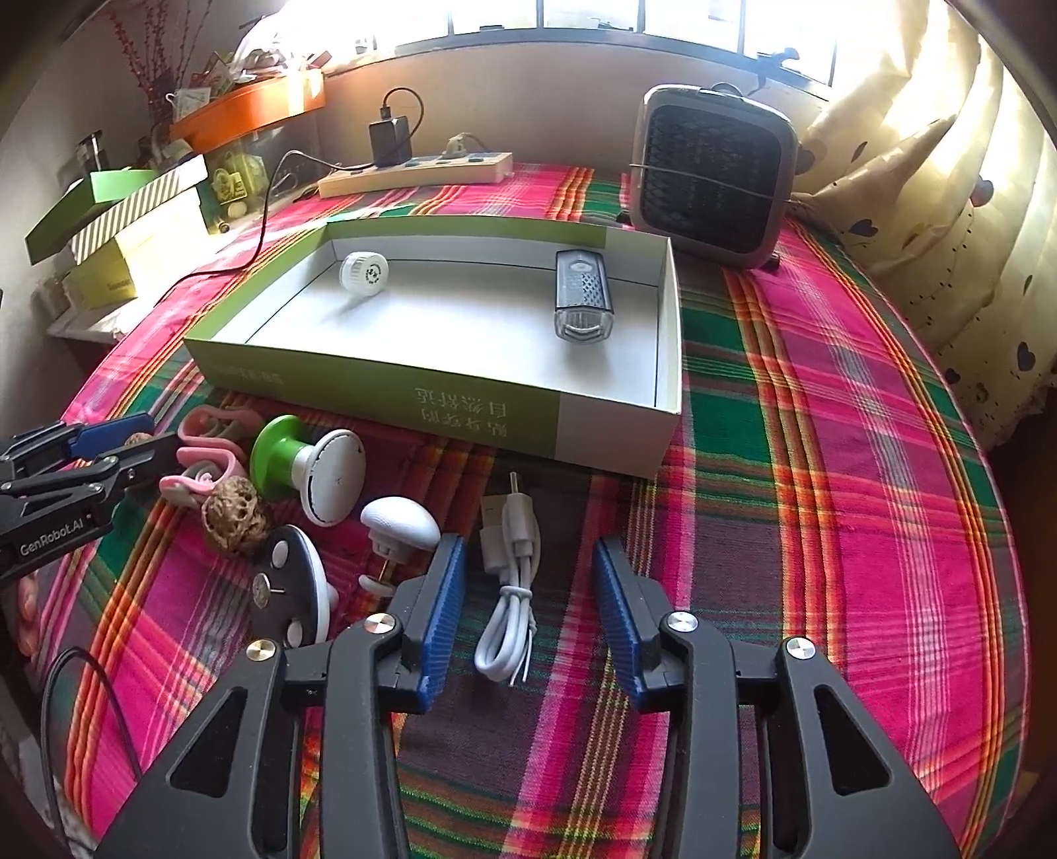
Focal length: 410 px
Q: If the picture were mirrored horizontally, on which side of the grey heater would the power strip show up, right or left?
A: right
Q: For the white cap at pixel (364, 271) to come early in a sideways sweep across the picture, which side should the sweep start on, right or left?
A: left
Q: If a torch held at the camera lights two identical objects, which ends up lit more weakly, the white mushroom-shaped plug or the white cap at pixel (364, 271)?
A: the white cap
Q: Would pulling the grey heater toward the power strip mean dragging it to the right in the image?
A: no
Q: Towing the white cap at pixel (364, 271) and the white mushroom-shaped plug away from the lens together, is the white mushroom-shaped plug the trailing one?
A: yes
